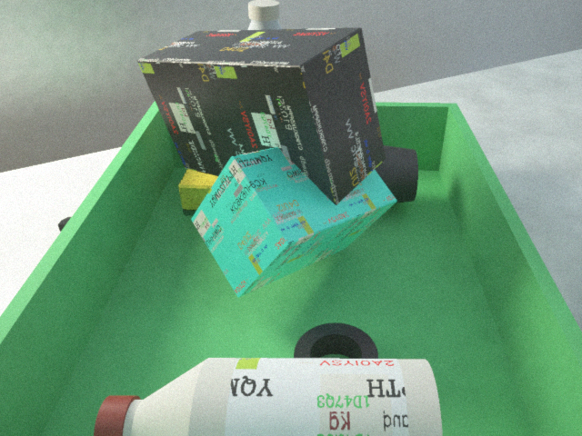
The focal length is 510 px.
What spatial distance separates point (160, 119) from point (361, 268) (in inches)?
9.70

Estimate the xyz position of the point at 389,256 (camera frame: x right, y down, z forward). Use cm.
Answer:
(8.2, 3.2, 42.1)

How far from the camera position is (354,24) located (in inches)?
31.93

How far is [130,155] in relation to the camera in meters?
0.429

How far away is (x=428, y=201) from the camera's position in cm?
48.8

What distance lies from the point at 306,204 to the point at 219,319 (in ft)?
0.356

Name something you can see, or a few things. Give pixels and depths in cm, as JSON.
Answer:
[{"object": "box", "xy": [280, 218], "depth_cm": 31.1}]

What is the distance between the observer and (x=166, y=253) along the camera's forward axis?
0.433 metres

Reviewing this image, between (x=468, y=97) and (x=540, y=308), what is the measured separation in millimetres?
497

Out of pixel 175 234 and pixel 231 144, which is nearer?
pixel 231 144

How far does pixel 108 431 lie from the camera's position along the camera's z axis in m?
0.250

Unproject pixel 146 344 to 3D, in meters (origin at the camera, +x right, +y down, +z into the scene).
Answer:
(-0.096, 0.085, 0.353)

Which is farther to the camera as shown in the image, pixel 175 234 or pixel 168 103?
pixel 175 234

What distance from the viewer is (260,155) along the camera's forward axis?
1.094 ft

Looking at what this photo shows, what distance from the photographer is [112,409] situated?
0.255 metres

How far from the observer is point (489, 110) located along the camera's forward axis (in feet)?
2.210
